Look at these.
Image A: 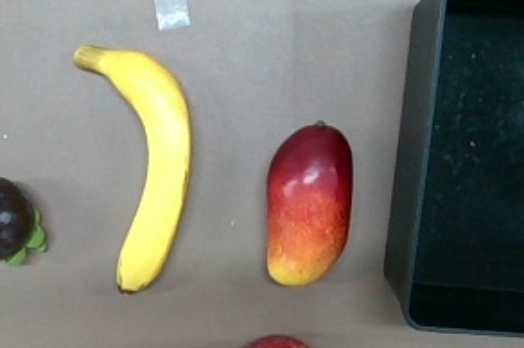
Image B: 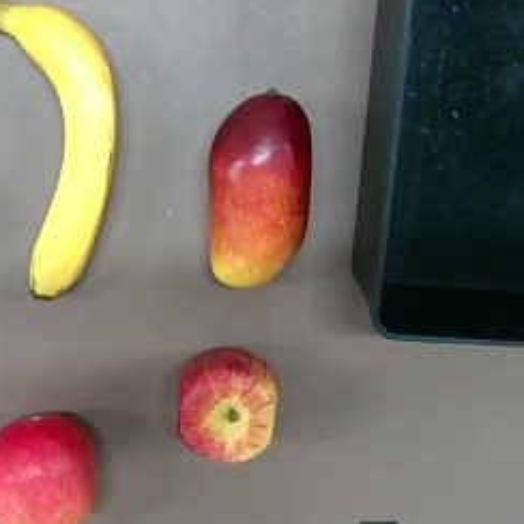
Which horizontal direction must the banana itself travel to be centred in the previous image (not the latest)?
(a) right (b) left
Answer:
a
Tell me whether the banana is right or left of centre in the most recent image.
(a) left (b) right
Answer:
a
